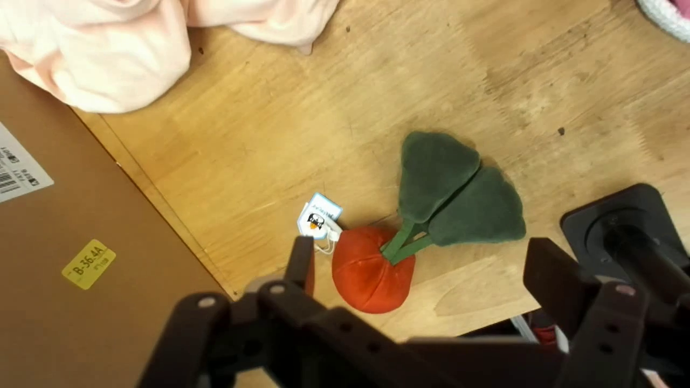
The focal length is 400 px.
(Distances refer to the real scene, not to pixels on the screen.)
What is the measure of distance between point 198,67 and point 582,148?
0.35 meters

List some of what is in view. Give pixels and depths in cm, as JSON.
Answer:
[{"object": "base plate", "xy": [628, 231], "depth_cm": 32.4}]

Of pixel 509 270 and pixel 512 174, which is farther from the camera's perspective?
pixel 509 270

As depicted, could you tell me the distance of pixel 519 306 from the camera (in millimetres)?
391

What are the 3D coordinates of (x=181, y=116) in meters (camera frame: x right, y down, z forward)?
(-0.168, -0.082, 0.404)

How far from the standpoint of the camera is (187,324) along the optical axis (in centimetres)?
9.9

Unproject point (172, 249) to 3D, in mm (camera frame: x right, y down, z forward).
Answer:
(-193, 59, 438)

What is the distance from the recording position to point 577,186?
341 mm

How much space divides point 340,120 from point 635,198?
0.26 m

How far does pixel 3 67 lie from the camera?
38.9 centimetres

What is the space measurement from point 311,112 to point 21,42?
0.979ft

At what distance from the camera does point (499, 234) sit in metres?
0.33

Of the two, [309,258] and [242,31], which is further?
[242,31]

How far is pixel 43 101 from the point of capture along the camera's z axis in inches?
16.01

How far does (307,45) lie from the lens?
0.34 meters

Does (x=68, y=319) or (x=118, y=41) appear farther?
(x=118, y=41)

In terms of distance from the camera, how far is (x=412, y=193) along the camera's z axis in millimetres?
330

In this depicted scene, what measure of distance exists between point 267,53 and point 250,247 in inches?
8.12
